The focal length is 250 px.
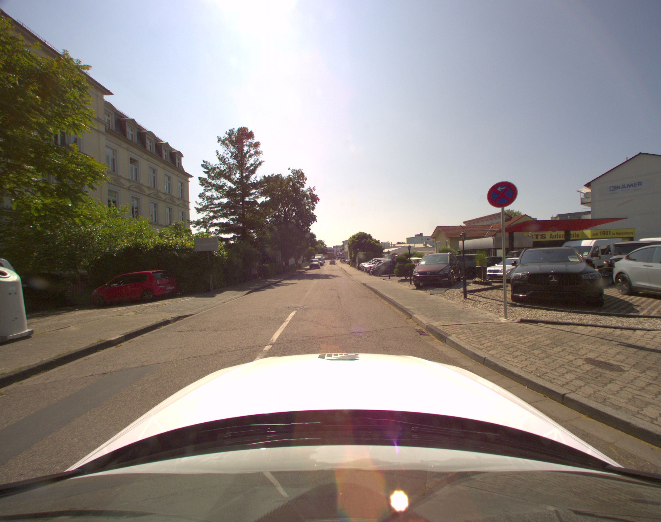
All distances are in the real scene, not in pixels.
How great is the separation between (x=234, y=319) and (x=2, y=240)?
46.7 feet

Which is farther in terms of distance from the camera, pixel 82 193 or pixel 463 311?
pixel 82 193

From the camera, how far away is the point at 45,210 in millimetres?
10906

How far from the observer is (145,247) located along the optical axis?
13758 mm

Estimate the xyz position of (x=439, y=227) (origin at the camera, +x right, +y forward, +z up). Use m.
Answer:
(18.19, 43.24, 5.59)

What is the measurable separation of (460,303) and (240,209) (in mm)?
23028

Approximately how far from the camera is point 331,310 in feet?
25.1

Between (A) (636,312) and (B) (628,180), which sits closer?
(A) (636,312)

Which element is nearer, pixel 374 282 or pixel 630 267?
pixel 630 267

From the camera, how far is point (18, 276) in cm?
512

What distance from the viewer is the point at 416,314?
21.9 feet

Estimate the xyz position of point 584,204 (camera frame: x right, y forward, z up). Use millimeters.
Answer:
(41854, 41488, 9072)

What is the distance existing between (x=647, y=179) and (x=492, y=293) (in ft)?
157

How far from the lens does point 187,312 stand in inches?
308

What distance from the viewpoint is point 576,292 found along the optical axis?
21.1 ft

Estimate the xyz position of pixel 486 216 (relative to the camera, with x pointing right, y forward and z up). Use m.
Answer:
(27.82, 45.41, 7.84)

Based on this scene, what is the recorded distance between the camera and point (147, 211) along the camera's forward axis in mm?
24897

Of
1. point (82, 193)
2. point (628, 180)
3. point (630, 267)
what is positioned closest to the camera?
point (630, 267)

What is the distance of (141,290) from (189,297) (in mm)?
2250

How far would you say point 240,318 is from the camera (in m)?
6.87

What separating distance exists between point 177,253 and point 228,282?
3.36 metres

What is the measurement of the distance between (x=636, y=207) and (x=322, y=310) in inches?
2119

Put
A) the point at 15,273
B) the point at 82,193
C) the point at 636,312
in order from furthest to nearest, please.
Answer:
1. the point at 82,193
2. the point at 636,312
3. the point at 15,273
